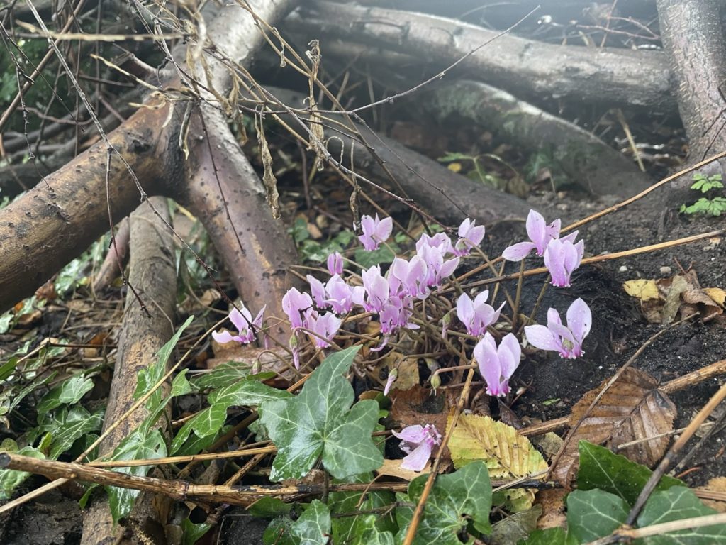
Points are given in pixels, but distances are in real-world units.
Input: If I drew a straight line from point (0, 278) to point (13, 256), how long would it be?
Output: 0.8in
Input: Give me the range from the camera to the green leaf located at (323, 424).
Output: 17.4in
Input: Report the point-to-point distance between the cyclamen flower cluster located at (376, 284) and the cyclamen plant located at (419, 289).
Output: 1.3in
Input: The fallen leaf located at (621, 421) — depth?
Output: 17.9in
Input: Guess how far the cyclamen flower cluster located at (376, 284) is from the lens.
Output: 18.7in
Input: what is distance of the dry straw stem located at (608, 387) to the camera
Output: 18.1in
